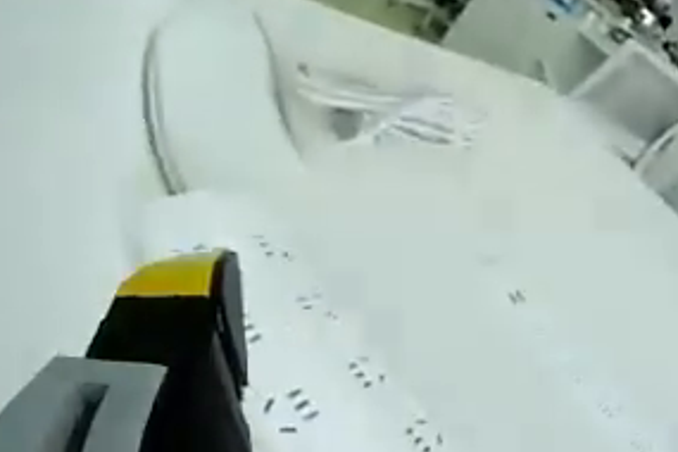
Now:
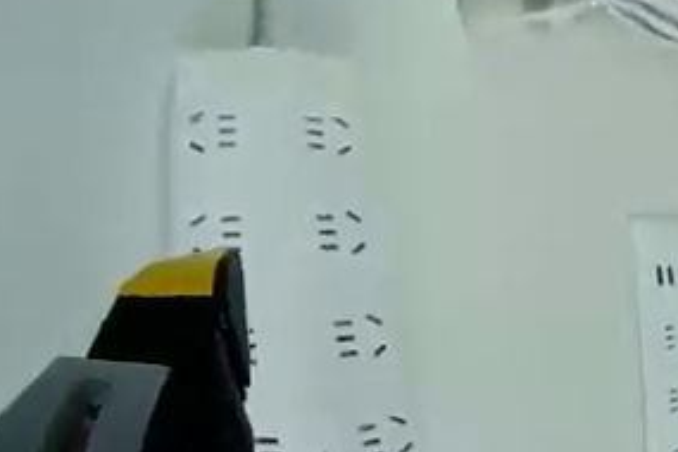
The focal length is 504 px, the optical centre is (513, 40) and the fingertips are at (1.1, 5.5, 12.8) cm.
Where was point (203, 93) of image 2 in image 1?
[167, 234]
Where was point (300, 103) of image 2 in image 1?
[240, 226]
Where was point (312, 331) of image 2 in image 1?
[330, 374]
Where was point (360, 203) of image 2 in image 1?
[316, 284]
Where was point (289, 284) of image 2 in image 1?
[297, 345]
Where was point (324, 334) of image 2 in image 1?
[340, 374]
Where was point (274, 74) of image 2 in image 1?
[210, 209]
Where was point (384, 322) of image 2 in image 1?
[374, 358]
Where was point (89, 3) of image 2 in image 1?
[16, 175]
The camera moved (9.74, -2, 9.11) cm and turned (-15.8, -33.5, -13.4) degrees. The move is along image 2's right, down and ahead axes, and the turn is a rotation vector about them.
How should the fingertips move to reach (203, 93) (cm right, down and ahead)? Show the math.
Match in image 1: (167, 234)
Lens distortion: too large to triangulate
Estimated depth ~ 20.0 cm
Right of the camera ~ -14.3 cm
Down from the camera ~ 2.5 cm
Offset = (right, down, depth) - fingertips = (-14.3, 2.5, 20.0) - (1.1, 5.5, 12.8) = (-15.4, -3.0, 7.2) cm
Is that point where the fingertips would close? no
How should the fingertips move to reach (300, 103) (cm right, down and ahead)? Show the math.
Match in image 1: (240, 226)
Lens distortion: too large to triangulate
Estimated depth ~ 21.6 cm
Right of the camera ~ -9.8 cm
Down from the camera ~ 2.9 cm
Offset = (right, down, depth) - fingertips = (-9.8, 2.9, 21.6) - (1.1, 5.5, 12.8) = (-10.9, -2.6, 8.8) cm
Is that point where the fingertips would close? no
